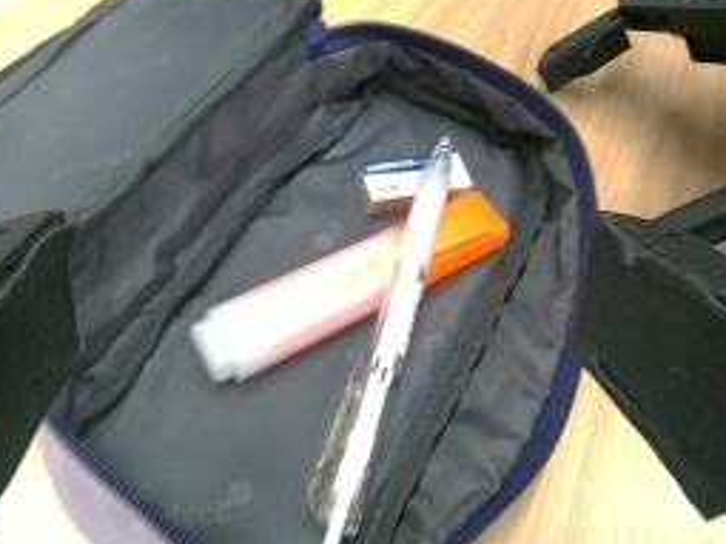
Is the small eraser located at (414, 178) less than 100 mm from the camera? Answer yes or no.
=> No
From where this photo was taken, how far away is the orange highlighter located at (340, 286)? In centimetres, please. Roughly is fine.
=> Estimated at 21 cm.
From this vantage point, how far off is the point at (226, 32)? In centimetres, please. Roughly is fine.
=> The camera is 24 cm from the point at (226, 32).
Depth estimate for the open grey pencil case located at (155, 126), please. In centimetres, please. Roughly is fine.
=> Roughly 21 cm.
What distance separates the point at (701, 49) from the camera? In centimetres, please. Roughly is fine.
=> It's 30 cm away.
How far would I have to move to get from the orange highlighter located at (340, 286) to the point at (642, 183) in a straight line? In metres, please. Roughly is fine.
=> It comes to 0.17 m.
